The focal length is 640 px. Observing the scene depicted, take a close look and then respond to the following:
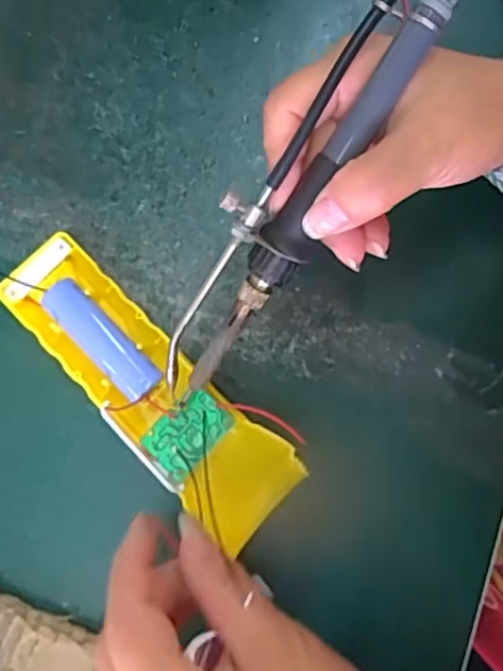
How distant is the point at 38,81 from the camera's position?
0.330m

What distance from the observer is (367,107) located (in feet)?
0.709

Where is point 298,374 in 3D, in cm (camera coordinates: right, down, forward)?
(2.4, 1.5, 32.5)

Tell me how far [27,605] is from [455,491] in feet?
0.646

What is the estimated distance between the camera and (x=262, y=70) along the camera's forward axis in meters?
0.330

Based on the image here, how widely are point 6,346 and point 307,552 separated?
0.562ft

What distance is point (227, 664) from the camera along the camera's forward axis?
0.238 m

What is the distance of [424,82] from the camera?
0.718ft

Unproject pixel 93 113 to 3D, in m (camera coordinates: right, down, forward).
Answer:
(-0.085, -0.121, 0.330)

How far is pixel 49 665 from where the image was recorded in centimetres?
31.0

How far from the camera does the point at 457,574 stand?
0.317 m

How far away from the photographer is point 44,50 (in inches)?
13.04

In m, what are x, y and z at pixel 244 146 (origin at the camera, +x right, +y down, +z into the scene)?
(-0.004, -0.104, 0.329)

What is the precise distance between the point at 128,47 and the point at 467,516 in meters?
0.297

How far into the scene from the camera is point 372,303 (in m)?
0.322
